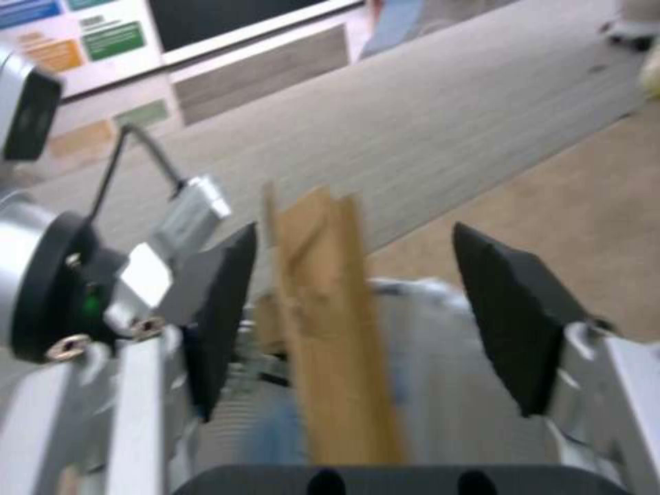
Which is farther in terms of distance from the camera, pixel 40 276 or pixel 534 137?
pixel 534 137

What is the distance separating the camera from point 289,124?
2.029 m

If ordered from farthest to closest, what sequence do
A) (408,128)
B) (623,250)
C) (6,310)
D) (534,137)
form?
(408,128) > (534,137) > (623,250) > (6,310)

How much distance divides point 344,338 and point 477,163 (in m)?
1.145

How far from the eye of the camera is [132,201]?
61.78 inches

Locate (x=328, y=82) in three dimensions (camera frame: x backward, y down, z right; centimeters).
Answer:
(-261.8, -98.2, -1.7)

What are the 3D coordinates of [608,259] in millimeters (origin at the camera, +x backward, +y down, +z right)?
(-712, 21, 608)

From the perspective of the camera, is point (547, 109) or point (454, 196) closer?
point (454, 196)

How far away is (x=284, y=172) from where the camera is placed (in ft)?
4.903

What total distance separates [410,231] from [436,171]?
0.323 meters

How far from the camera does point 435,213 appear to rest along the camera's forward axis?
39.68 inches

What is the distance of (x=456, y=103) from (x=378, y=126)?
401 mm

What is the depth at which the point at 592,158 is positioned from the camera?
1.012 metres

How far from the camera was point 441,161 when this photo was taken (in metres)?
1.246

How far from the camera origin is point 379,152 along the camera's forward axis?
56.80 inches

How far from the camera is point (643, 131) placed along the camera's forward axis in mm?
1059

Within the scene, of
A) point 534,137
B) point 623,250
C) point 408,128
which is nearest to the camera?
point 623,250

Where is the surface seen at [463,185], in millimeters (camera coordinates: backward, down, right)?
(-1087, -152, 438)

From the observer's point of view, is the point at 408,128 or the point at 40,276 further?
the point at 408,128

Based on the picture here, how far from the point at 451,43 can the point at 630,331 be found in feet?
8.564

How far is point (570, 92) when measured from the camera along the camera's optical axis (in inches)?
56.44

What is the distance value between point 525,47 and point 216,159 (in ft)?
6.630

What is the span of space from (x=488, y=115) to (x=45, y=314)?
1.622 m
